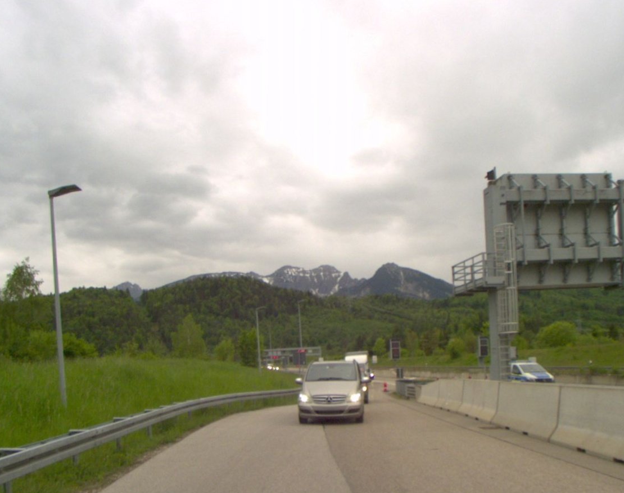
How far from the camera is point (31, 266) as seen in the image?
5001 cm

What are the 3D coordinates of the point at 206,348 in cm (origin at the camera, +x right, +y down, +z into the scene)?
(-1651, 1568, 7732)

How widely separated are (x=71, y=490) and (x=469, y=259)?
712 inches

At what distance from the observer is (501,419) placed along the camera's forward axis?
12627 mm

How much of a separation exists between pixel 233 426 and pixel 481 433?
7.06 metres

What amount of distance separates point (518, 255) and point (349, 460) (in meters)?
15.6

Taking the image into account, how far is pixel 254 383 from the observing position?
99.5 feet

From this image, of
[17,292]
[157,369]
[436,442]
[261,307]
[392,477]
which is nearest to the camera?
[392,477]

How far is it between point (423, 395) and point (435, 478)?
16666 millimetres

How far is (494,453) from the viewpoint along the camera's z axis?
9.10 metres

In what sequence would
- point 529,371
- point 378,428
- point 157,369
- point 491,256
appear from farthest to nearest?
point 529,371 → point 157,369 → point 491,256 → point 378,428

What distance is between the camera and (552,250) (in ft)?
72.3

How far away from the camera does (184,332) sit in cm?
7861

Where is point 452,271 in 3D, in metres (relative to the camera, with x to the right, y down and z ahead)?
(6.15, 1.21, 23.03)

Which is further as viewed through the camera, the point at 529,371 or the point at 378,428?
the point at 529,371

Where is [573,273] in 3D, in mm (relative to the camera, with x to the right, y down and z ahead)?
(11272, 1298, 22757)

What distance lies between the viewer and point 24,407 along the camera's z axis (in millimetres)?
11011

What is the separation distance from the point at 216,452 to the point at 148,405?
8.39m

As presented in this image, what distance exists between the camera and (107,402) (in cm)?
1504

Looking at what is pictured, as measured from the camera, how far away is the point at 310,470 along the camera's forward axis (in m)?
7.92

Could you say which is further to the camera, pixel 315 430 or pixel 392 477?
pixel 315 430

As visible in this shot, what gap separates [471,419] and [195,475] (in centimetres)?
996

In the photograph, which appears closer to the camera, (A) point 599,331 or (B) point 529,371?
(B) point 529,371
